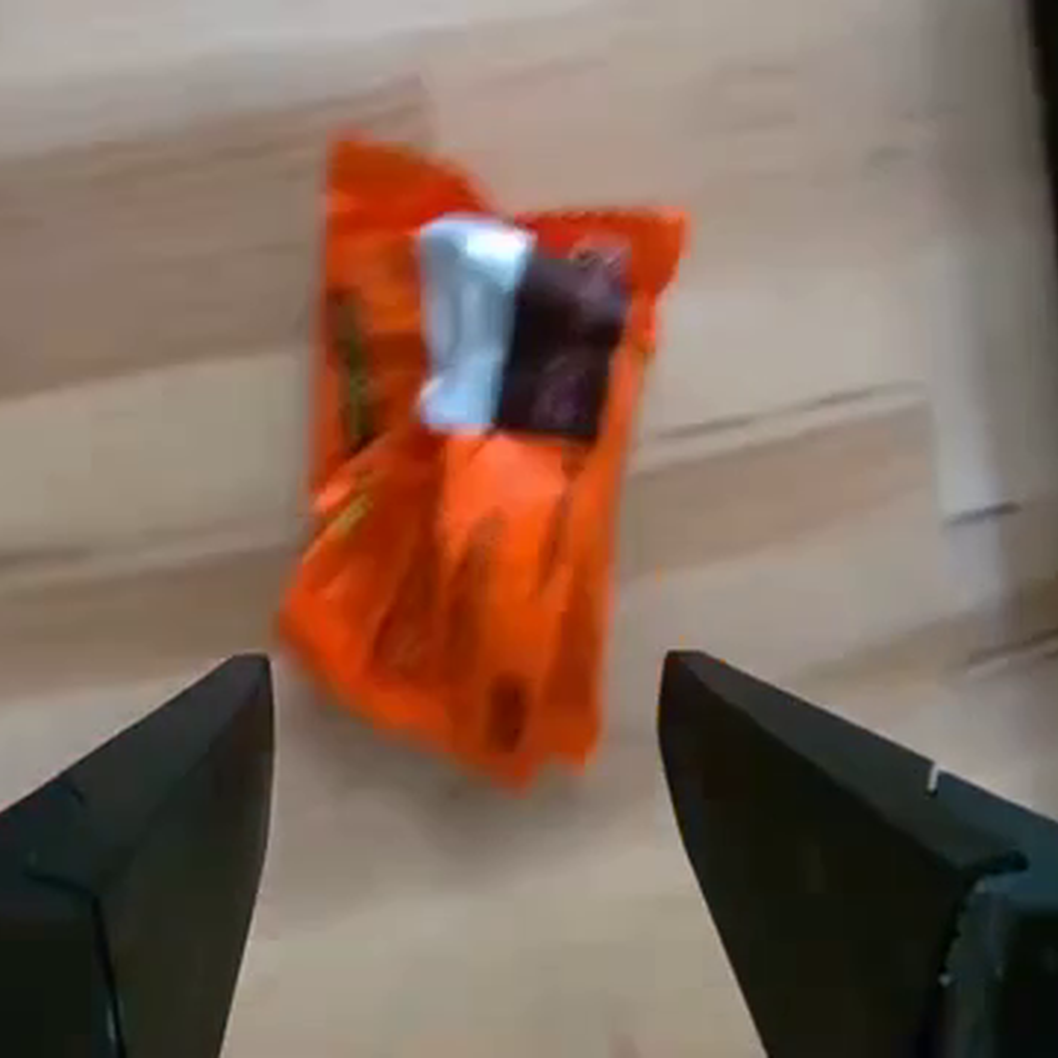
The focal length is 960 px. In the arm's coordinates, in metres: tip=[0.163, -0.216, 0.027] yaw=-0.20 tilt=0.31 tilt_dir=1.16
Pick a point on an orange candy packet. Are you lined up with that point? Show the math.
Orange candy packet: pixel (448, 601)
Where the gripper would land: (460, 657)
Gap right in the image ≈ -0.002 m
Gap up in the image ≈ 0.008 m
Image right, in the arm's axes = (cos(yaw), sin(yaw)) = (cos(-0.20), sin(-0.20)) = (0.980, -0.199)
Image up, in the arm's axes = (-sin(yaw), cos(yaw)) = (0.199, 0.980)
Move = gap right × image right + gap up × image up = -0.002 × (0.980, -0.199) + 0.008 × (0.199, 0.980) = (0.000, 0.008) m
New position = tip + move = (0.163, -0.216) + (0.000, 0.008) = (0.163, -0.208) m
Distance to move = √(0.000² + 0.008²) = 0.008 m
Lined up (within 0.02 m)? 0.008 < 0.02, so yes
